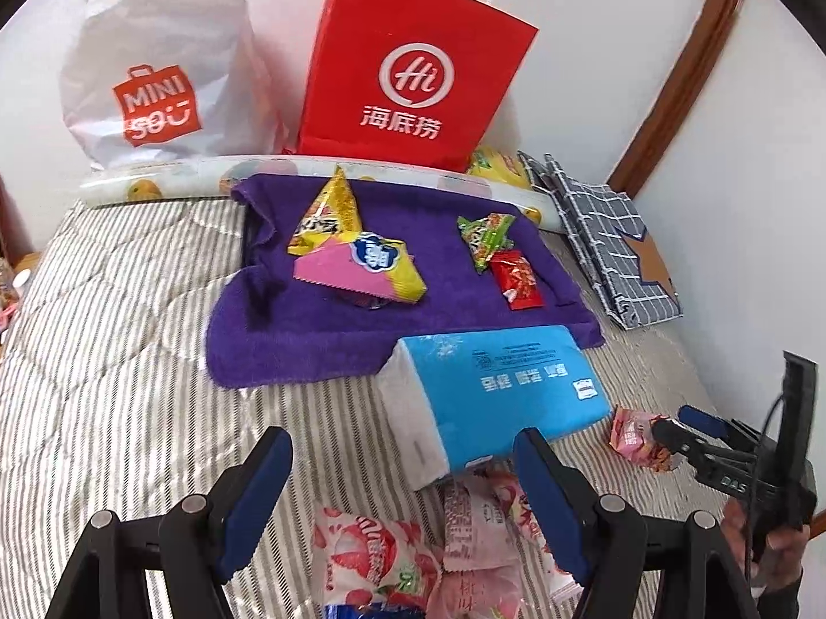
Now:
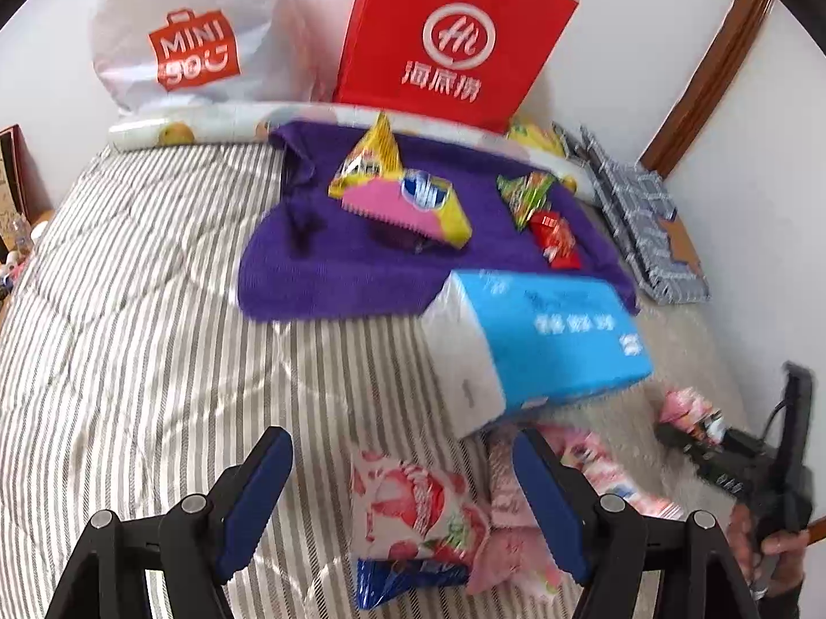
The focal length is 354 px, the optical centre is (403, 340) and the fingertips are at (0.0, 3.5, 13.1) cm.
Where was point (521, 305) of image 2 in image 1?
[468, 366]
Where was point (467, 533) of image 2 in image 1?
[417, 580]
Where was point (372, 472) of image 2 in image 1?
[332, 526]
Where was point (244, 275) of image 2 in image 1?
[211, 346]
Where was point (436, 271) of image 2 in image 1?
[389, 332]
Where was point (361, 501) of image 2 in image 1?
[322, 553]
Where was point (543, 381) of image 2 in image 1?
[489, 439]
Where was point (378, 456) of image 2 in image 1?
[338, 512]
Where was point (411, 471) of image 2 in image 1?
[366, 526]
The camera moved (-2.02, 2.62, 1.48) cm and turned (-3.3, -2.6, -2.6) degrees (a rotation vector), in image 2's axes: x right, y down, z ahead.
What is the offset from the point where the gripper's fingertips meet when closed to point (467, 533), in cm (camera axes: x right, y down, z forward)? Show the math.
Same point in image 1: (417, 580)
Lens distortion: too large to triangulate
Depth by eye ≈ 14.3 cm
Right of the camera ≈ 3.0 cm
Down from the camera ≈ 8.9 cm
From the fingertips = (right, down, depth) − fingertips = (3.0, 8.9, 14.3) − (0.0, 3.5, 13.1) = (3.0, 5.4, 1.2) cm
Would the fingertips close on that exact spot? no
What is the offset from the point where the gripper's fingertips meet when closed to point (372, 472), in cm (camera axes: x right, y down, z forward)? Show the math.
Same point in image 1: (332, 526)
Lens distortion: too large to triangulate
Depth by eye ≈ 16.2 cm
Right of the camera ≈ -1.5 cm
Down from the camera ≈ 6.4 cm
From the fingertips = (right, down, depth) − fingertips = (-1.5, 6.4, 16.2) − (0.0, 3.5, 13.1) = (-1.5, 2.9, 3.1) cm
Would the fingertips close on that exact spot? no
